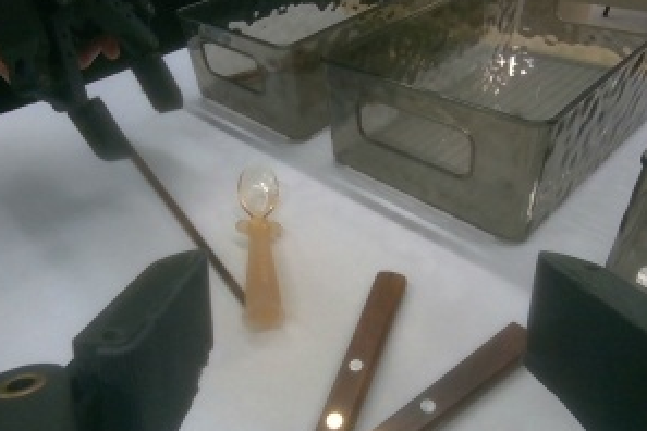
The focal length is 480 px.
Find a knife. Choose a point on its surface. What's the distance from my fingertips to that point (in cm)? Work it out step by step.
Where the fingertips would meet: pixel (363, 273), depth ≈ 11.2 cm
Knife: pixel (489, 364), depth ≈ 20.1 cm
Forward = object depth − fingertip depth = 20.1 − 11.2 = 8.9 cm
Right of the fingertips ≈ 6.1 cm
Down from the fingertips ≈ 4.4 cm
Straight-line distance = √(forward² + right² + down²) = √(8.9² + 6.1² + 4.4²) = 11.7 cm
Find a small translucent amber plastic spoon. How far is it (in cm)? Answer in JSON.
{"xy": [258, 305], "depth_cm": 24.2}
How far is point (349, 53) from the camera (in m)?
0.317
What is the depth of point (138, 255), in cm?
29.4
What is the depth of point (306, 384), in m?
0.216
